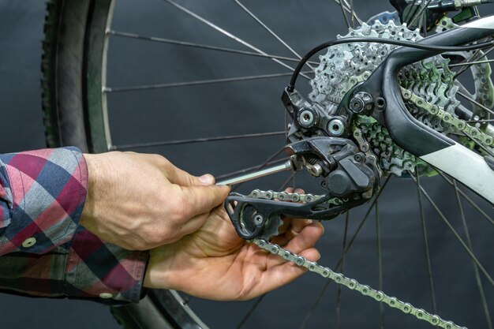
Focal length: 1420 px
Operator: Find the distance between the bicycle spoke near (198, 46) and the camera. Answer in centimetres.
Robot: about 143.6 cm
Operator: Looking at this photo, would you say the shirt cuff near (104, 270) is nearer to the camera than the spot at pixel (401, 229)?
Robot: yes
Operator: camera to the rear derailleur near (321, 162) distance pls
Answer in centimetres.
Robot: about 117.7 cm
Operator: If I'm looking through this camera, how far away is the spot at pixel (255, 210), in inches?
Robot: about 48.4 in
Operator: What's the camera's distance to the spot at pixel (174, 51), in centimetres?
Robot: about 158.7 cm
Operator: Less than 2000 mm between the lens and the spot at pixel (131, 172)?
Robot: yes
